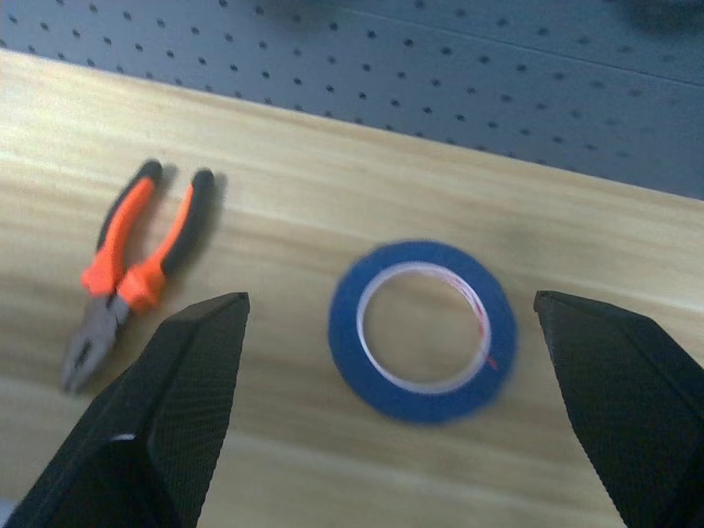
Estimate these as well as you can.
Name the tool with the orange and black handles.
It is a pair of pliers.

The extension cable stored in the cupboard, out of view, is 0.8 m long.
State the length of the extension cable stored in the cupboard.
The extension cable is 0.8 m long.

Estimate, in the real 3D scene, the distance from the spot at (x=560, y=100) to the tape at (x=424, y=328). (in mm)
170 millimeters

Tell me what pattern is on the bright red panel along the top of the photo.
The panel along the top is blue-grey rather than bright red, and it has rows of small dark holes.

What is the true 3D distance from the spot at (x=425, y=483) to the spot at (x=482, y=179) (mm)?
206 millimeters

From the viewpoint of this shot, is the tape at (x=424, y=328) under 100 millimeters away? Yes or no?
No

So how far is the spot at (x=405, y=134) from the spot at (x=419, y=370) (mm)?
179 millimeters

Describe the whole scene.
A roll of blue tape lies on a light wood-grain surface between two dark gripper fingers. A pair of pliers with orange and black handles lies to its left. A blue-grey panel with rows of small holes runs along the top.

